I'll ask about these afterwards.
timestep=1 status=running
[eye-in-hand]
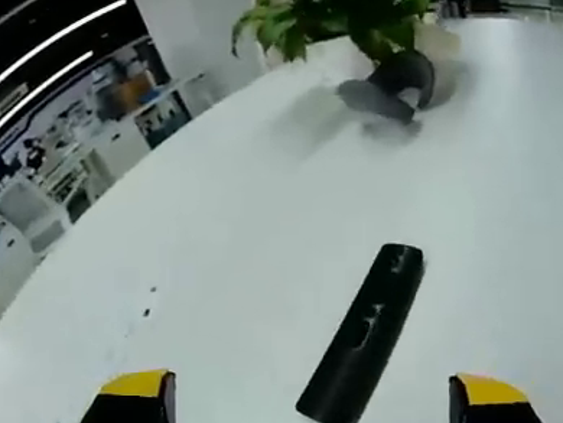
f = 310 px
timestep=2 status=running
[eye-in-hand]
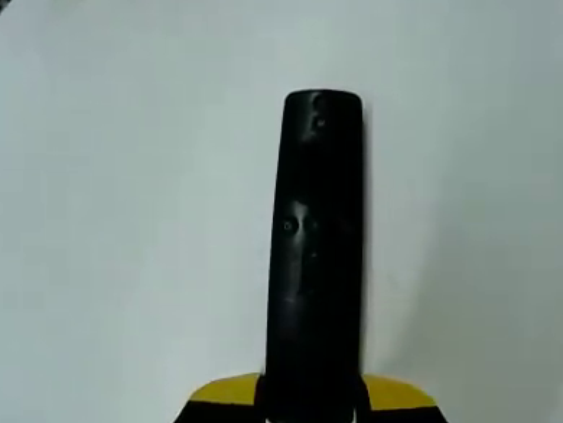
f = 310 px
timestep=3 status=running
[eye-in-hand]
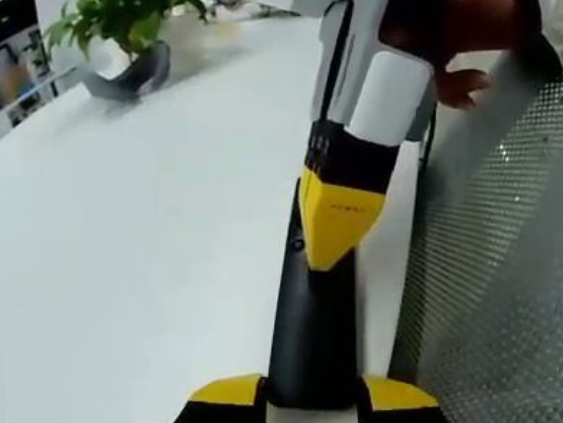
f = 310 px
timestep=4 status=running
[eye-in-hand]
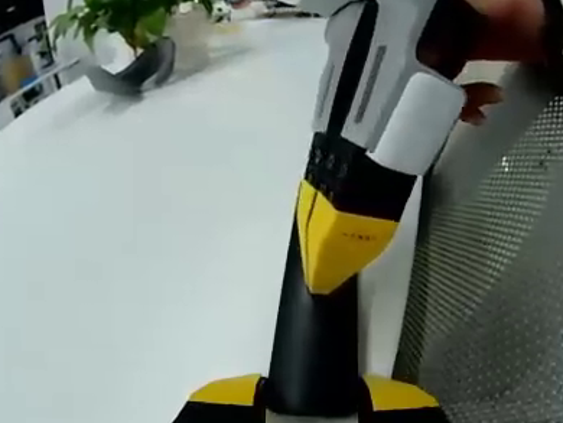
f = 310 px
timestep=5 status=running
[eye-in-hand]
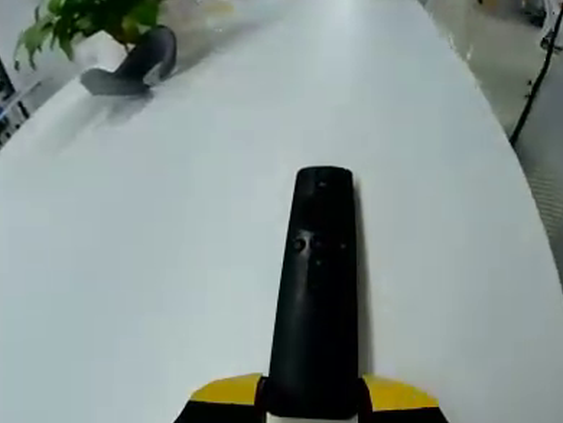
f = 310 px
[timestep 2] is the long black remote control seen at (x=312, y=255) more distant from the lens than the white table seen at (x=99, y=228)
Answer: No
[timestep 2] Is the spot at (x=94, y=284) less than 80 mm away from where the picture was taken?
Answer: No
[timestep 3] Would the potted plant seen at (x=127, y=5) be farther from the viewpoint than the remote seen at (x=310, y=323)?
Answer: Yes
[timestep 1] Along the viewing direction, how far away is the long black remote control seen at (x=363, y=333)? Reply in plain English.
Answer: Maybe 190 mm.
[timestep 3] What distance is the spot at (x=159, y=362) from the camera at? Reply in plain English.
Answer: 135 mm, roughly.
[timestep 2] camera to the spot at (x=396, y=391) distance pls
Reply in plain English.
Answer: Looks like 78 mm.
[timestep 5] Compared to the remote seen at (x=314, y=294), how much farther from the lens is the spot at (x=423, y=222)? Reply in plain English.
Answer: Depth difference is 43 mm.
